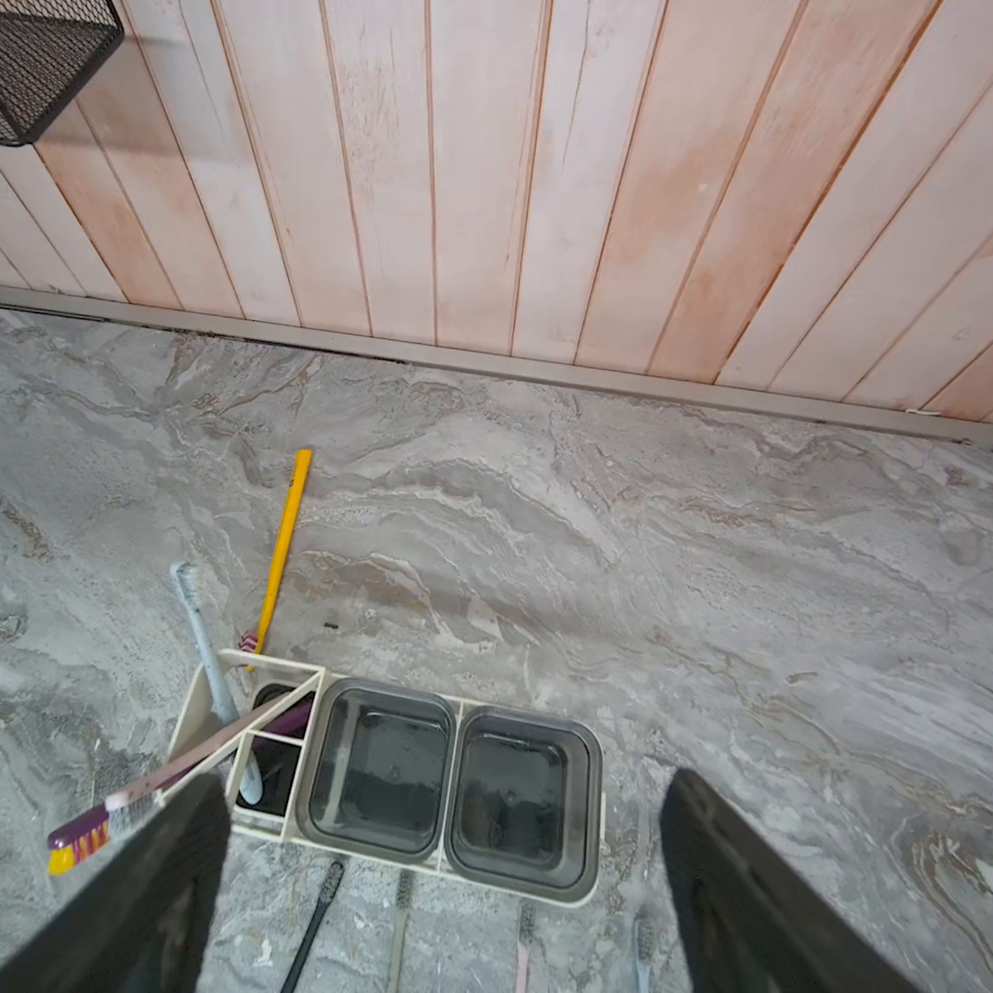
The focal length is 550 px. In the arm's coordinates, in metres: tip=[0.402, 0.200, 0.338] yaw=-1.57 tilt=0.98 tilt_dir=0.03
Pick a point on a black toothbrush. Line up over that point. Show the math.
Black toothbrush: pixel (334, 870)
Spot straight below the gripper: (470, 821)
Error right in the picture ≈ -0.092 m
Error up in the picture ≈ -0.027 m
Picture right, in the arm's axes = (cos(yaw), sin(yaw)) = (cos(-1.57), sin(-1.57)) = (0.001, -1.000)
Picture up, in the arm's axes = (-sin(yaw), cos(yaw)) = (1.000, 0.001)
Move = error right * picture right + error up * picture up = -0.092 * (0.001, -1.000) + (-0.027) * (1.000, 0.001) = (-0.027, 0.092) m
New position = tip + move = (0.402, 0.200) + (-0.027, 0.092) = (0.375, 0.292) m
Distance to move = sqrt((-0.027)^2 + 0.092^2) = 0.096 m
Already lined up (within 0.02 m)? 0.096 >= 0.02, so no
